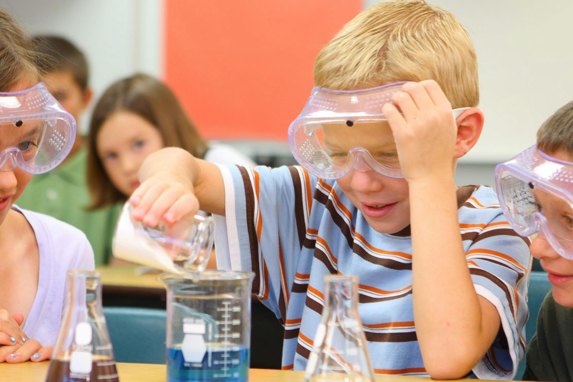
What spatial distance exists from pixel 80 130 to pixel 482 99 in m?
2.12

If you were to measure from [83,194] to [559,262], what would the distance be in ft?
8.90

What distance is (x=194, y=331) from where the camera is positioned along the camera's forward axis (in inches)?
45.1

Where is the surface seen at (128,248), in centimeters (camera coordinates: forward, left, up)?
(115, 20, -7)

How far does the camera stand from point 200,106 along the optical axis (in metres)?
5.40

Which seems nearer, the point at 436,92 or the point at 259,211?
the point at 436,92

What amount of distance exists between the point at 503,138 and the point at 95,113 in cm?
233

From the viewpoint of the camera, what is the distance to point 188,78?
17.8 ft

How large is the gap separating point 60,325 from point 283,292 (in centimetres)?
42

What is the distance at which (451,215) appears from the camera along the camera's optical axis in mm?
1329

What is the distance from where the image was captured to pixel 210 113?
5.39m

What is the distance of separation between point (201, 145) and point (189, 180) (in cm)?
197

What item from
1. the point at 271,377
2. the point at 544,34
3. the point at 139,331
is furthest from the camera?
the point at 544,34

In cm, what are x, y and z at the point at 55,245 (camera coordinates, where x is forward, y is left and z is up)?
(175, 44, -11)

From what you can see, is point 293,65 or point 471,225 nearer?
point 471,225

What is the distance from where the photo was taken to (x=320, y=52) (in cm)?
163

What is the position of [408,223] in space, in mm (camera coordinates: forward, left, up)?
(1557, -209, -56)

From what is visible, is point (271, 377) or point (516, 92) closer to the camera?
point (271, 377)

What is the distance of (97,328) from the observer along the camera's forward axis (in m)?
1.14

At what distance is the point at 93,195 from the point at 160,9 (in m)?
2.26

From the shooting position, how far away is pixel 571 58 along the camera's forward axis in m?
4.71

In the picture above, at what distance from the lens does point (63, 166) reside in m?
3.90

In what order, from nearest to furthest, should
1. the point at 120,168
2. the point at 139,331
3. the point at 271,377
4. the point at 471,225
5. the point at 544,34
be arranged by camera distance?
the point at 271,377, the point at 471,225, the point at 139,331, the point at 120,168, the point at 544,34
